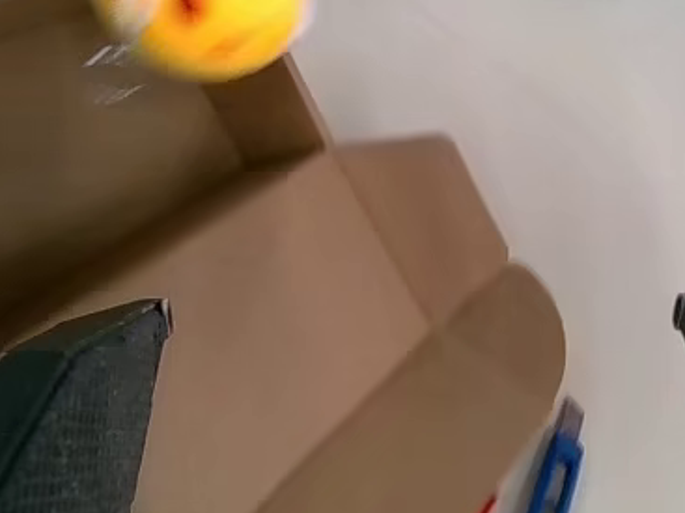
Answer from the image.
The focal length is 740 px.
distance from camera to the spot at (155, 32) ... 20.5 cm
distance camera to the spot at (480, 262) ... 30.6 cm
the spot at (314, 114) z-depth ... 28.4 cm
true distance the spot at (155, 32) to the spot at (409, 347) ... 15.4 cm
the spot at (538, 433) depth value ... 27.7 cm
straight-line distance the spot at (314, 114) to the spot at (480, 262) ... 9.2 cm
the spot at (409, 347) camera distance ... 29.5 cm
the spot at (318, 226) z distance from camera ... 27.5 cm
